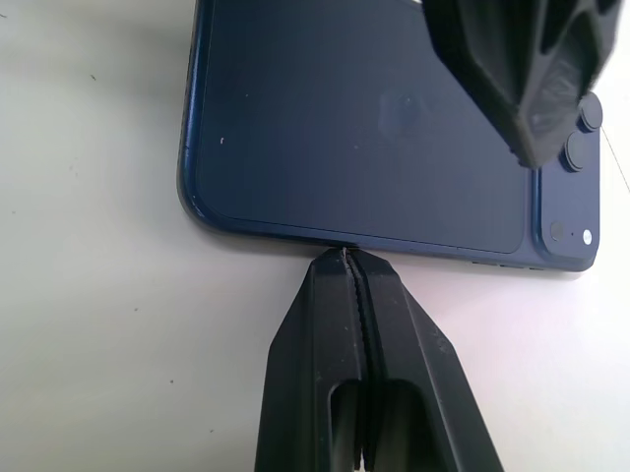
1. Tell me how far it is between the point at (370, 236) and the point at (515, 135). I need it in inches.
1.6 inches
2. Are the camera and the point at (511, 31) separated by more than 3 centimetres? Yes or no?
yes
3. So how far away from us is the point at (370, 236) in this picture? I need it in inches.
4.0 inches
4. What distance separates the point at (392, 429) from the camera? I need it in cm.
5.8 centimetres
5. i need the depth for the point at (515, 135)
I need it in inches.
2.8 inches
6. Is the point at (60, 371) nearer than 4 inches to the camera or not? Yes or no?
yes
